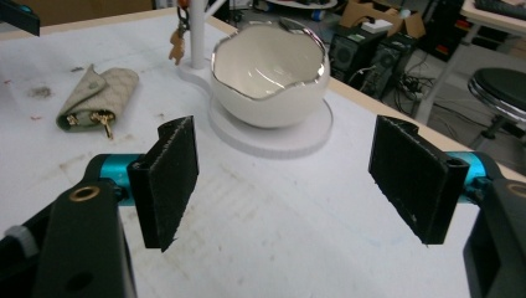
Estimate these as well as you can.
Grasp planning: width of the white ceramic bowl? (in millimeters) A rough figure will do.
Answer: 127 millimeters
